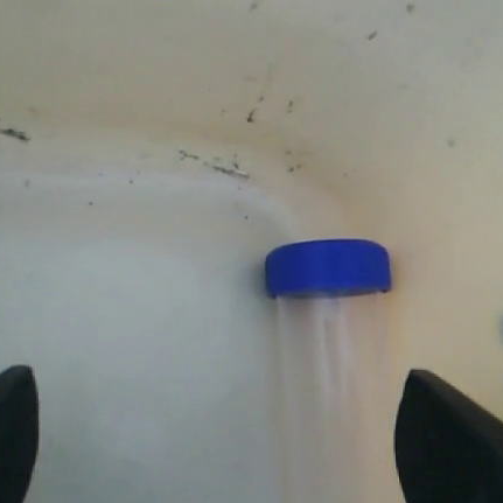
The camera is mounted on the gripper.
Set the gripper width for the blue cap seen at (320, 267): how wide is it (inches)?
0.6in
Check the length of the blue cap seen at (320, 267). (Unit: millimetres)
33mm
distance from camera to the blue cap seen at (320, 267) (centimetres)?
15.0cm
